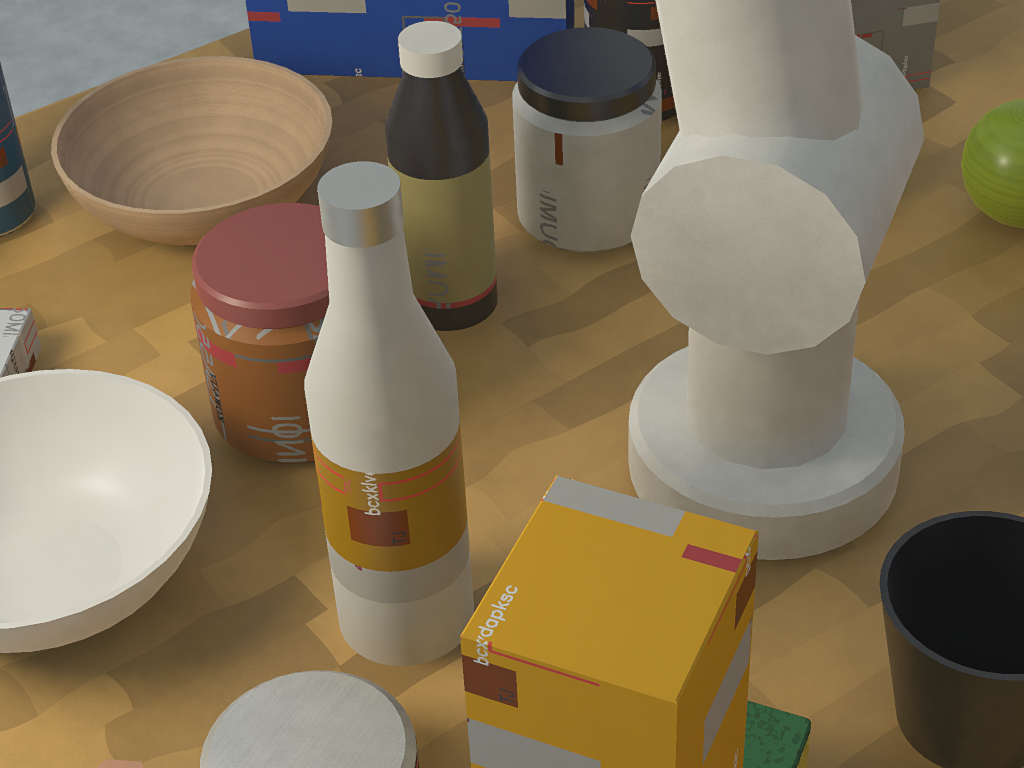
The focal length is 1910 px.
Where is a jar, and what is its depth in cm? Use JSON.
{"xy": [585, 136], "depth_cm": 97.6}
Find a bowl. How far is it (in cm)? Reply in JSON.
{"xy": [191, 145], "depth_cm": 111.0}
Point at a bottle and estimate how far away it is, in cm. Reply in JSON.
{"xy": [443, 179], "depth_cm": 92.5}
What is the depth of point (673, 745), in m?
0.546
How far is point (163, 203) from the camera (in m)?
1.076
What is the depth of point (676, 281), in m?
0.780
